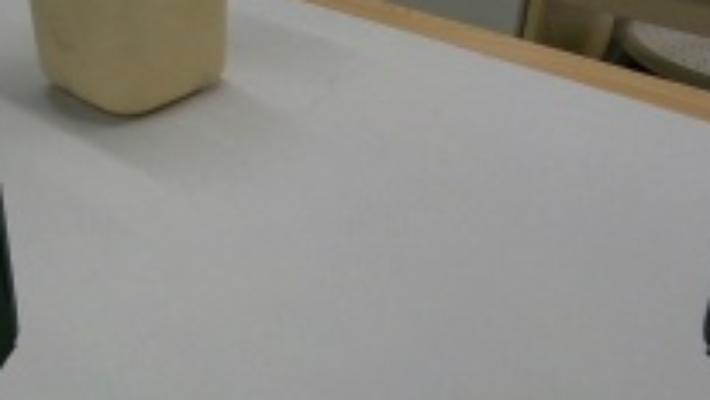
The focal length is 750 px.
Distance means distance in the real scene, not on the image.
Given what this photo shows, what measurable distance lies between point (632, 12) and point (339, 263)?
1361 mm

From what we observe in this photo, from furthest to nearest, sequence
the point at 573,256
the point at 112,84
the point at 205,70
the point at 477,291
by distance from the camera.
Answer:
1. the point at 205,70
2. the point at 112,84
3. the point at 573,256
4. the point at 477,291

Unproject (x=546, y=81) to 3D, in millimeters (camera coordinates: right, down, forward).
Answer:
(111, -70, 448)

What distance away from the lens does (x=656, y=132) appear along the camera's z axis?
1.321 ft

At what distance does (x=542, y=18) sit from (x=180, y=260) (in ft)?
4.726

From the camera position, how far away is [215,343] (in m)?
0.248

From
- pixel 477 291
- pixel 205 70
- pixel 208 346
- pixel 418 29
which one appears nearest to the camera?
pixel 208 346

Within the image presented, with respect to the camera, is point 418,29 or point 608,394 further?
point 418,29

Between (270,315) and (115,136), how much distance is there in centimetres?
14.7

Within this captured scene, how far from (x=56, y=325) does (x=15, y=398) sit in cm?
3.2

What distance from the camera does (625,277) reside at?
0.296m

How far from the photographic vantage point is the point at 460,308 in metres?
0.274

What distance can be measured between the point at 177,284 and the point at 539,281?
5.31 inches

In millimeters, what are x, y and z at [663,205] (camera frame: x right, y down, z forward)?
(135, 2, 343)

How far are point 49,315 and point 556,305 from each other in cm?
17.9

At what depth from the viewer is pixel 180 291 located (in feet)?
0.874

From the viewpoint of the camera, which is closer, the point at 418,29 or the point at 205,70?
the point at 205,70

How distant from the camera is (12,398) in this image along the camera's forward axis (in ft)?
0.719

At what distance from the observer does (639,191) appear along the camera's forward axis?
350mm

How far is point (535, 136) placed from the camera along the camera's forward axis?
388mm

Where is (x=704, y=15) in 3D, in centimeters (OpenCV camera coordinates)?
(63.6, -33.9, 140.4)

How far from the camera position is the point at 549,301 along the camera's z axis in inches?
11.04

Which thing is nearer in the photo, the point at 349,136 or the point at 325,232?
the point at 325,232
